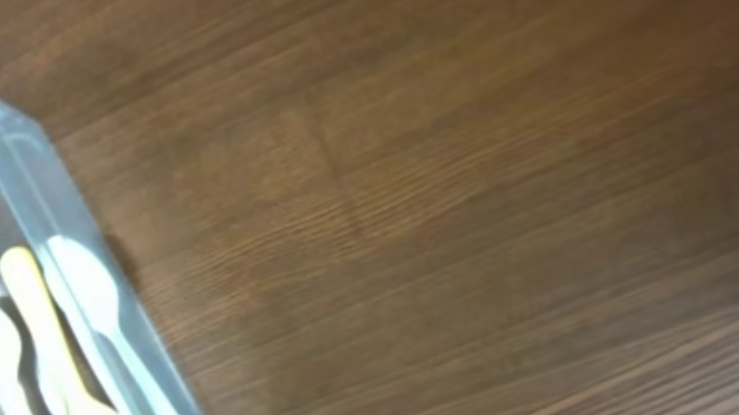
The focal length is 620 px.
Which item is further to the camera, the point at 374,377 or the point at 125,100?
the point at 125,100

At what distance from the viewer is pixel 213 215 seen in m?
0.370

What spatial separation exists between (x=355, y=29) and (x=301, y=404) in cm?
22.5

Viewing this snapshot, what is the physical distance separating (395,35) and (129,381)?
260 mm

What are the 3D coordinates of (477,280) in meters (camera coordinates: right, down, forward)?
(0.060, 0.041, 0.357)

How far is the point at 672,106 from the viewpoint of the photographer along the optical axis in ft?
1.198

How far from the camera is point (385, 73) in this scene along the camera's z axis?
1.235 ft

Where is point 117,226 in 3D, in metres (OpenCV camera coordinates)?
(-0.157, 0.012, 0.372)

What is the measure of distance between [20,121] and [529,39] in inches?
12.42

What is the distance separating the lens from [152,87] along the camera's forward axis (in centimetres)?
38.3

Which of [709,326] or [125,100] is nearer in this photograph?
[709,326]

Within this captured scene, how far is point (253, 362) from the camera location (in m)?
0.356

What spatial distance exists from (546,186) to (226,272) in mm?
191

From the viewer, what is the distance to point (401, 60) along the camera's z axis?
0.377 m

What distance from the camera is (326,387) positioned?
352mm

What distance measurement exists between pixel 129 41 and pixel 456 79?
0.682 feet

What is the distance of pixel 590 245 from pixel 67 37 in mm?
347

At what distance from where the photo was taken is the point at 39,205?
345mm

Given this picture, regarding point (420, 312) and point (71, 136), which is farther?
point (71, 136)

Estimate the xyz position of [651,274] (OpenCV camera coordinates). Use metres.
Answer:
(0.151, 0.037, 0.353)

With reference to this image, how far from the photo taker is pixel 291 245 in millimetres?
364
